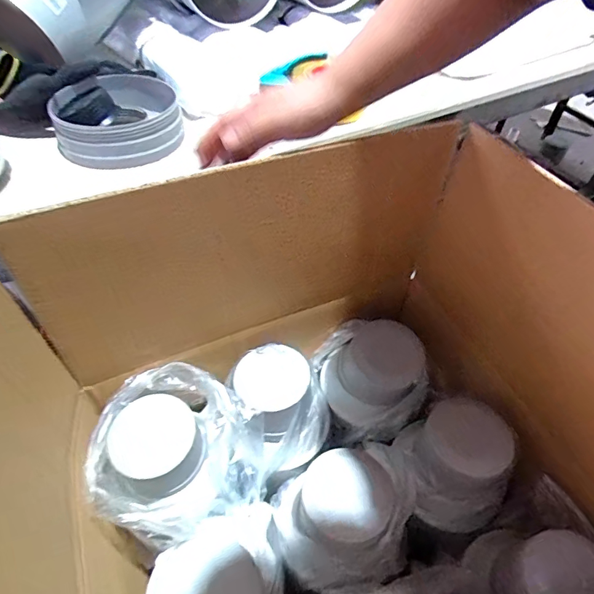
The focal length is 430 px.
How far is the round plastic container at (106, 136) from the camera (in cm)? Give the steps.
Edges: (48, 114), (182, 115)
Physical size ~ 17.7 cm
Size in pixels = sqrt((182 - 48)**2 + (115 - 114)**2) = 134 px
Distance from the camera = focal length * physical size / size in pixels = 430 * 17.7 / 134 = 56.8 cm
